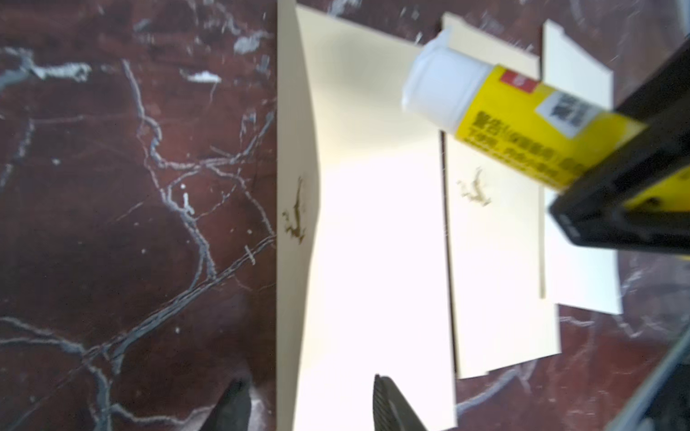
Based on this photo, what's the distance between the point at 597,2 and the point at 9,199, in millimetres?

About 492 millimetres.

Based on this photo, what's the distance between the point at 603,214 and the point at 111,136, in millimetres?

About 169 millimetres.

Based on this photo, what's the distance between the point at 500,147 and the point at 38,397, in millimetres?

About 175 millimetres.

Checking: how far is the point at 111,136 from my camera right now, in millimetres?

About 113 millimetres.

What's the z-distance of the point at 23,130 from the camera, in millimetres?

About 99 millimetres.

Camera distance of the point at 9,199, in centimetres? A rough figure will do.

About 10 centimetres.

